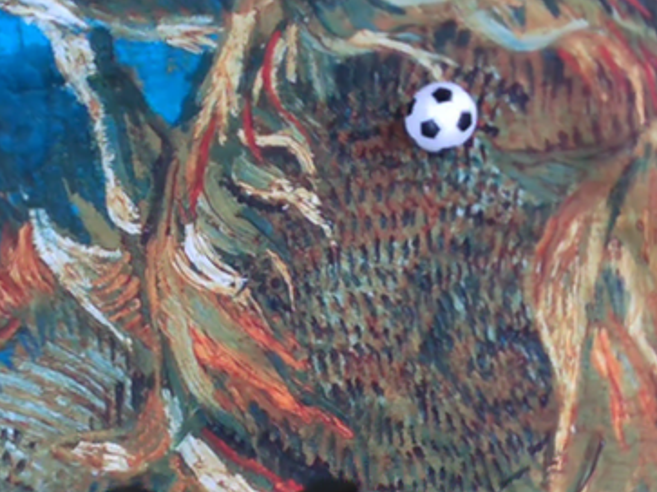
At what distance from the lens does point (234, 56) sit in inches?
17.62

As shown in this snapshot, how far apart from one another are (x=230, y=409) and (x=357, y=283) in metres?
0.10

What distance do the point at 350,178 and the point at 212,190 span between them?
0.08 m

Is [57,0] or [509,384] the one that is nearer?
[57,0]

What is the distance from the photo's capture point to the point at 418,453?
0.46 metres

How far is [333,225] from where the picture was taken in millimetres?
453

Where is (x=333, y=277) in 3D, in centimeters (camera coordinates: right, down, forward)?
(0.3, 1.7, 45.3)

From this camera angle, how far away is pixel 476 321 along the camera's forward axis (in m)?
0.46

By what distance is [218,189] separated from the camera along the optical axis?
0.44 m

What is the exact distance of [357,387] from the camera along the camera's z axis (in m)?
0.45

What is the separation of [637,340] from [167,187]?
27.3cm

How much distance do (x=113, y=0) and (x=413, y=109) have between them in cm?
17.1

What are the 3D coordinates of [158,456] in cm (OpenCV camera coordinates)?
(-9.3, 11.6, 43.8)

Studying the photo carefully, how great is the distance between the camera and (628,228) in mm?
473

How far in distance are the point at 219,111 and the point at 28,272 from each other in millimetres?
137

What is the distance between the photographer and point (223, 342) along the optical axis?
1.456 ft

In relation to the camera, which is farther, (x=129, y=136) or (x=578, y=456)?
(x=578, y=456)

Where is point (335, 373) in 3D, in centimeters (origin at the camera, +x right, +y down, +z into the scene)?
(0.4, 7.1, 45.3)

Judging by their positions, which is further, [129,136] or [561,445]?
[561,445]

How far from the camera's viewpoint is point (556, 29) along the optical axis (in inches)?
18.38
